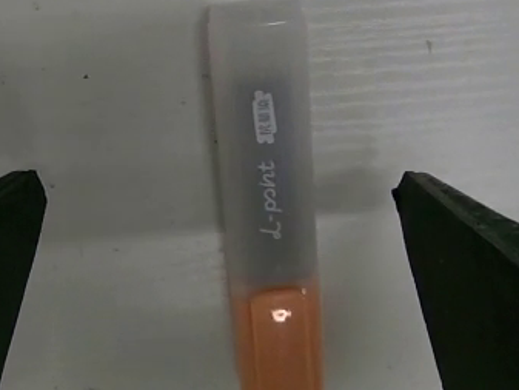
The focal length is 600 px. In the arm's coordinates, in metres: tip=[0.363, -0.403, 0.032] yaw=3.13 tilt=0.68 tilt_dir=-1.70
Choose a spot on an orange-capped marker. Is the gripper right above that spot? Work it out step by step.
Orange-capped marker: pixel (257, 39)
Spot straight below the gripper: (218, 177)
Offset right in the picture ≈ 0.010 m
Offset up in the picture ≈ 0.035 m
Picture right, in the arm's axes = (cos(yaw), sin(yaw)) = (cos(3.13), sin(3.13)) = (-1.000, 0.012)
Picture up, in the arm's axes = (-sin(yaw), cos(yaw)) = (-0.012, -1.000)
Move = offset right × picture right + offset up × picture up = 0.010 × (-1.000, 0.012) + 0.035 × (-0.012, -1.000) = (-0.010, -0.035) m
New position = tip + move = (0.363, -0.403) + (-0.010, -0.035) = (0.353, -0.438) m
Distance to move = √((-0.010)² + (-0.035)²) = 0.036 m
Lined up (within 0.02 m)? 0.036 ≥ 0.02, so no
